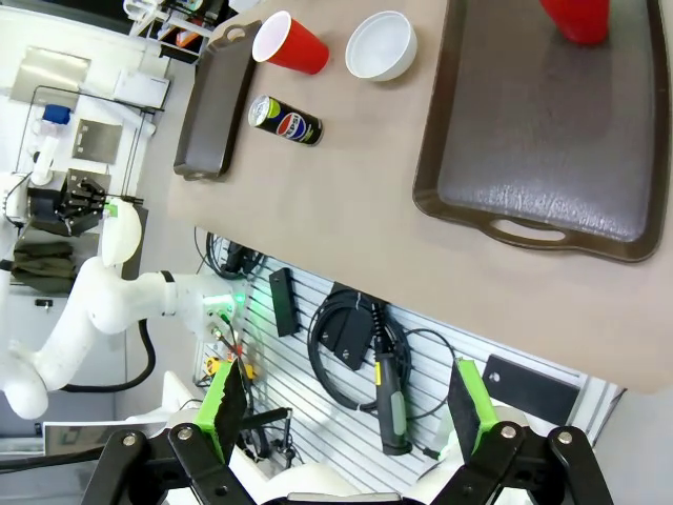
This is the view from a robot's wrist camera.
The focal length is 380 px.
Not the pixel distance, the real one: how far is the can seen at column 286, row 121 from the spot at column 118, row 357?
They're about 458.5 centimeters apart.
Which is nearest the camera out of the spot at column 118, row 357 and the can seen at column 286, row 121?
The can seen at column 286, row 121, by the look of it.
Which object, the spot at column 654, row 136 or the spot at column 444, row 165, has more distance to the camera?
It's the spot at column 444, row 165.
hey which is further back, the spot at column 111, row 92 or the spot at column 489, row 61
Looks like the spot at column 111, row 92.
